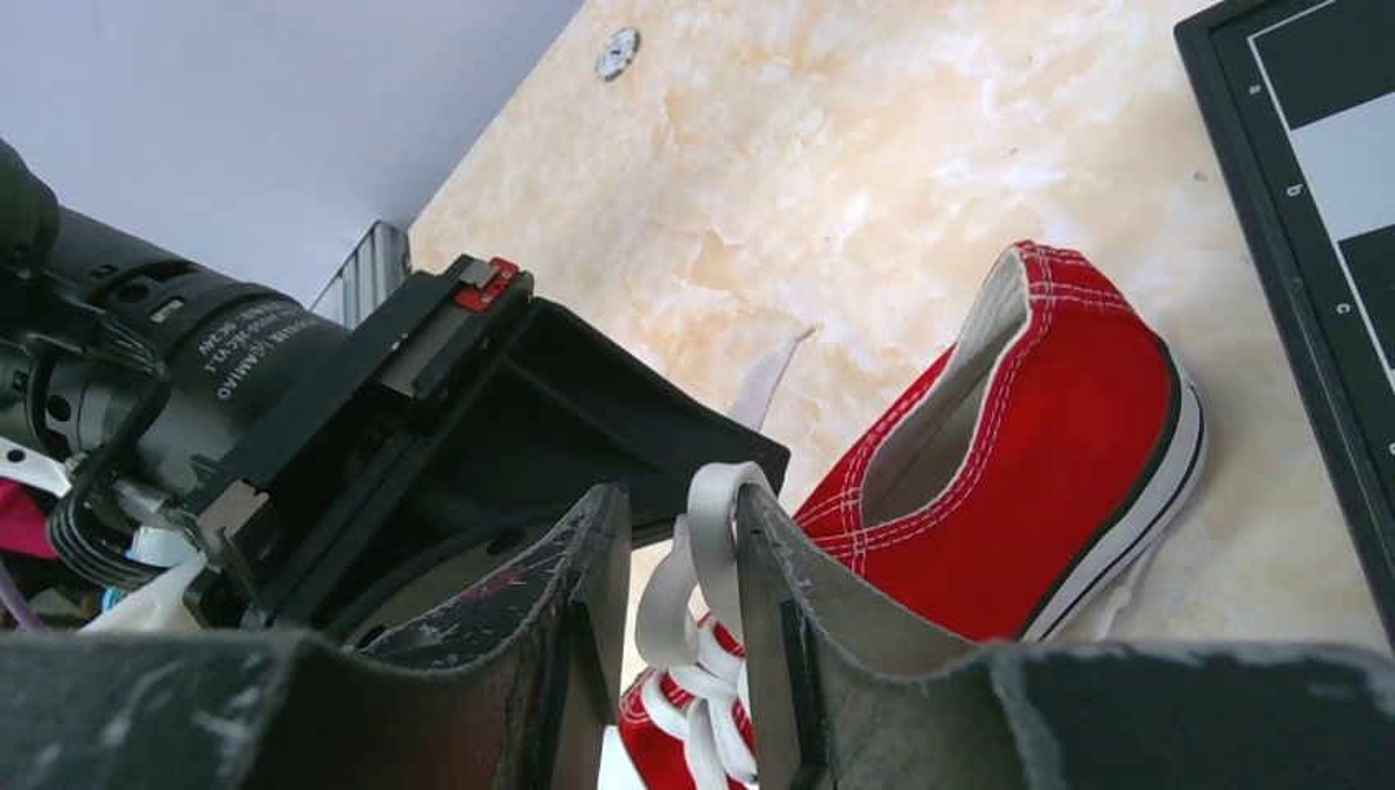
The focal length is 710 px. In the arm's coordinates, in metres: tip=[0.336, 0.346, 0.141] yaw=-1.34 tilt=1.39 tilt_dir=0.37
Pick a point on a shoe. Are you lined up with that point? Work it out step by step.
Shoe: pixel (1014, 481)
Going straight down, the gripper lands at: (696, 505)
Gap right in the image ≈ 0.050 m
Gap up in the image ≈ 0.012 m
Image right, in the arm's axes = (cos(yaw), sin(yaw)) = (cos(-1.34), sin(-1.34)) = (0.229, -0.973)
Image up, in the arm's axes = (-sin(yaw), cos(yaw)) = (0.973, 0.229)
Move = gap right · image right + gap up · image up = 0.050 · (0.229, -0.973) + 0.012 · (0.973, 0.229) = (0.023, -0.046) m
Target = tip + move = (0.336, 0.346) + (0.023, -0.046) = (0.359, 0.300) m
Distance to move = √(0.023² + (-0.046)²) = 0.051 m
Lined up (within 0.02 m)? 0.051 ≥ 0.02, so no
